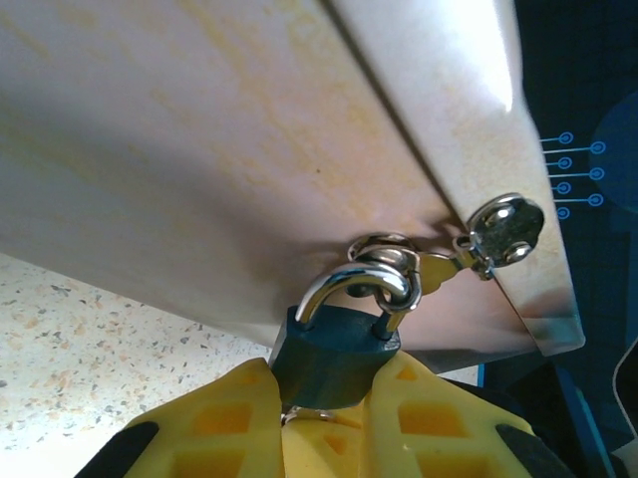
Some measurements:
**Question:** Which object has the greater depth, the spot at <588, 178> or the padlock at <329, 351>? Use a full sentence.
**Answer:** Of the spot at <588, 178> and the padlock at <329, 351>, the more distant from the viewpoint is the spot at <588, 178>.

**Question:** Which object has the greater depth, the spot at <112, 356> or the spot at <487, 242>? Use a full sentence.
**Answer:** Of the spot at <112, 356> and the spot at <487, 242>, the more distant from the viewpoint is the spot at <112, 356>.

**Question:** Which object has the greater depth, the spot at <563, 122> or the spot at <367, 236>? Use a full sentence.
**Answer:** Of the spot at <563, 122> and the spot at <367, 236>, the more distant from the viewpoint is the spot at <563, 122>.

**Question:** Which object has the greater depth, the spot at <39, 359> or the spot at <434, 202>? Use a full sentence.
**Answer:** Of the spot at <39, 359> and the spot at <434, 202>, the more distant from the viewpoint is the spot at <39, 359>.

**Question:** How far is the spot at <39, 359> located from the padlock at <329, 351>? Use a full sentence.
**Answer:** The distance of the spot at <39, 359> from the padlock at <329, 351> is about 4.8 in.

